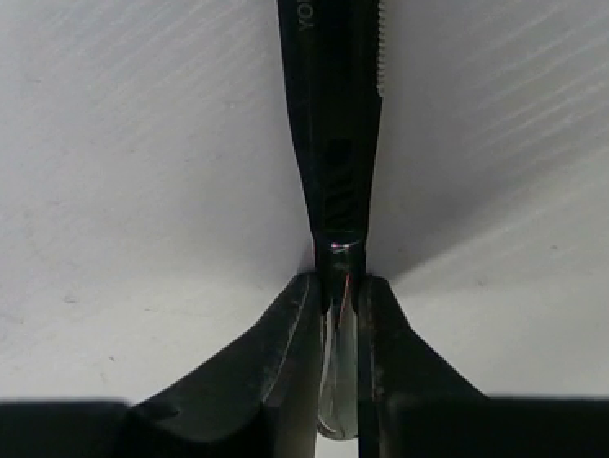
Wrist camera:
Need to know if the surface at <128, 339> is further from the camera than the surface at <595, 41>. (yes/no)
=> yes
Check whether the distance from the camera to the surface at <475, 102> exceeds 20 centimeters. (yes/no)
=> no
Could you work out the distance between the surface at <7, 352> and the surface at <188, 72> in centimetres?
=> I get 10.3 centimeters.
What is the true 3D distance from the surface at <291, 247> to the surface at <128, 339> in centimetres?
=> roughly 5.5 centimeters
